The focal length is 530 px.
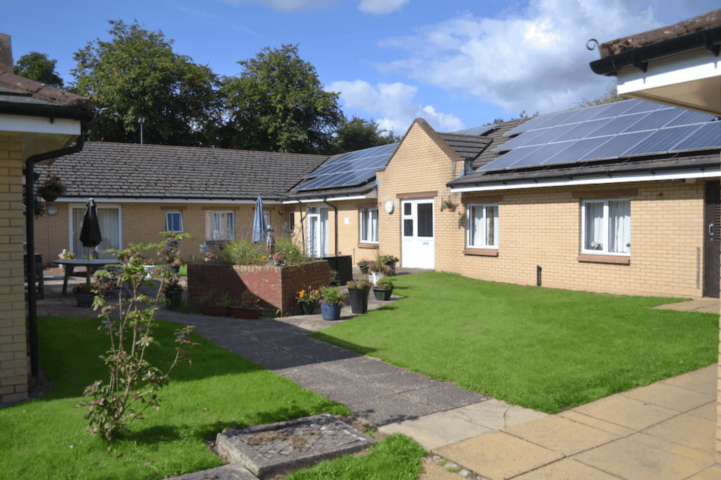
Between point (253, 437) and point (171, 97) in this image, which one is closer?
point (253, 437)

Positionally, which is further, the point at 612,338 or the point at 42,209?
the point at 42,209

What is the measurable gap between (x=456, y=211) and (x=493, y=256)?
76.9 inches

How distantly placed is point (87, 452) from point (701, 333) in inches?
327

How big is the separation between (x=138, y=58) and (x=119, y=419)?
123 ft

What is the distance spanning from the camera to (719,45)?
333cm

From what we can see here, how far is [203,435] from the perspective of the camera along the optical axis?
15.5ft

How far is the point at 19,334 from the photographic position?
18.1 feet

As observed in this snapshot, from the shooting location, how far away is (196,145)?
40312 mm

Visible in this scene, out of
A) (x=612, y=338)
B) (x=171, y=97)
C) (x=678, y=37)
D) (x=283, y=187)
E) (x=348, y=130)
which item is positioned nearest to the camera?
(x=678, y=37)

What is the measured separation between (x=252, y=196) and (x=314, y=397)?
19.1 metres

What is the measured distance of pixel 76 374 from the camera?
629cm

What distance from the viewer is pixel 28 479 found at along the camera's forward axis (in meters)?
3.83

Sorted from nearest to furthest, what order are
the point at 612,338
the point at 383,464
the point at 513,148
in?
the point at 383,464
the point at 612,338
the point at 513,148

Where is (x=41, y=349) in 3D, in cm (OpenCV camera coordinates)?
(-435, 150, 725)

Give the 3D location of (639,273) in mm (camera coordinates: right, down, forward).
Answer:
(6244, 748, 11898)

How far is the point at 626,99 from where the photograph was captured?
58.7 ft

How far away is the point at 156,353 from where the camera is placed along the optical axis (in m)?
7.23

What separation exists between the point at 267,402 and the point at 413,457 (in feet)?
6.27

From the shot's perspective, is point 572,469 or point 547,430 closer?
point 572,469

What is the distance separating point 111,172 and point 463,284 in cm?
1604

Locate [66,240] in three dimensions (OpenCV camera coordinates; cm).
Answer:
(-1141, 1, 2061)

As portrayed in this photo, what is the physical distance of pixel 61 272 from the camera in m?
19.4
